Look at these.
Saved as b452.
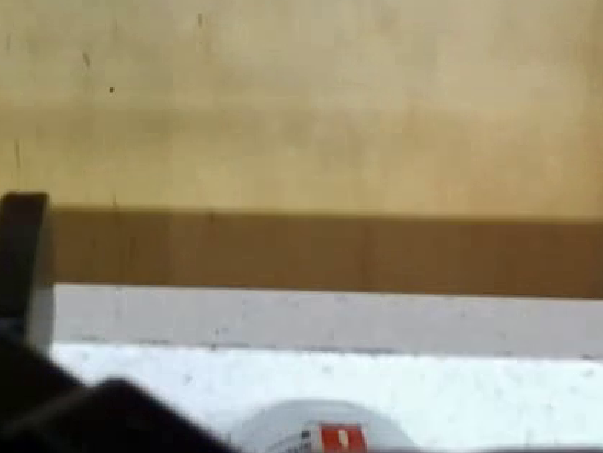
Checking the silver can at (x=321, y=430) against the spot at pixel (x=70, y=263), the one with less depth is the silver can at (x=321, y=430).
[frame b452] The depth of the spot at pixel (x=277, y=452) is 307 millimeters.
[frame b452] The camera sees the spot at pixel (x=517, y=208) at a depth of 456 millimeters.
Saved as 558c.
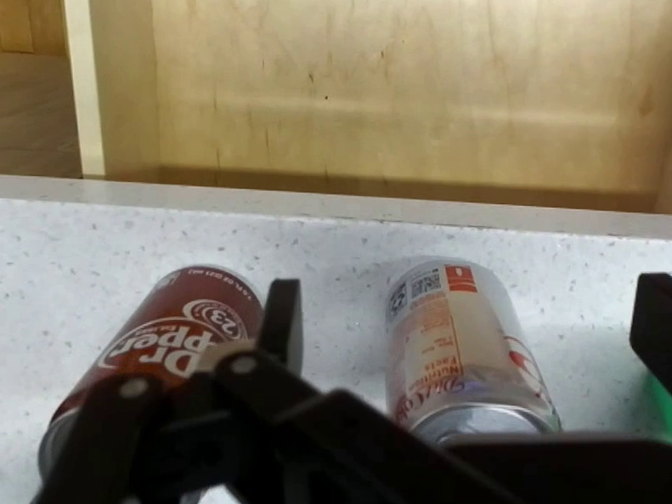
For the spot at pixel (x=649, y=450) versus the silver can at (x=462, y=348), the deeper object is the silver can at (x=462, y=348).
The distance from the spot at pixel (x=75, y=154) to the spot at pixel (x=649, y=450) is 442 millimeters.
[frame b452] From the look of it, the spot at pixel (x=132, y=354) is 289 millimeters from the camera.
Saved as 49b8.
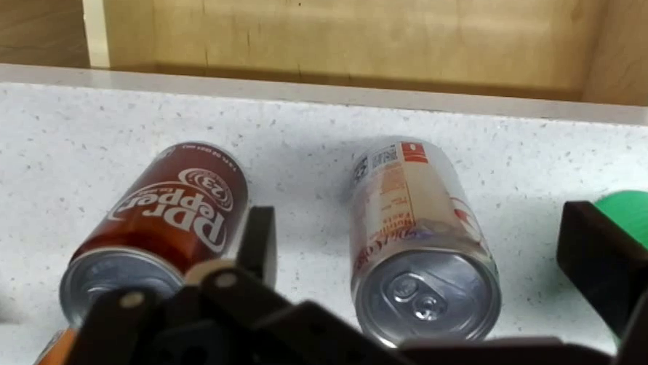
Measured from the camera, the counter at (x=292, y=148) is 288 millimeters away.
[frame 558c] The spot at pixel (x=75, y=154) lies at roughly 454 millimeters from the camera.
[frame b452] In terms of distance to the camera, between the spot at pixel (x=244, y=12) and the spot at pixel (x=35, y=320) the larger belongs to the spot at pixel (x=244, y=12).
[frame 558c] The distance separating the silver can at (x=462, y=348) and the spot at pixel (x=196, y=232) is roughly 132 millimeters.
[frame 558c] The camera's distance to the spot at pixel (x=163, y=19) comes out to 399 millimeters.
